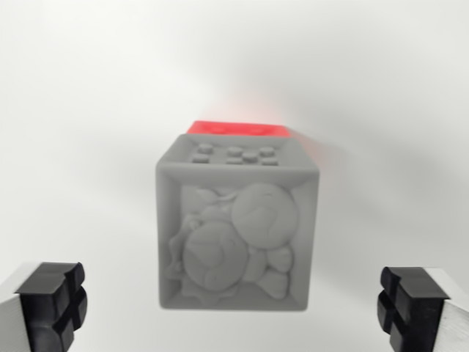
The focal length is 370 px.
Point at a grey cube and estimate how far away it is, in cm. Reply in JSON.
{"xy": [237, 196], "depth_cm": 12.4}
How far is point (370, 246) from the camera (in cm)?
24.5
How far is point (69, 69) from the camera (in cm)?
21.5
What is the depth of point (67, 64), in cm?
21.4
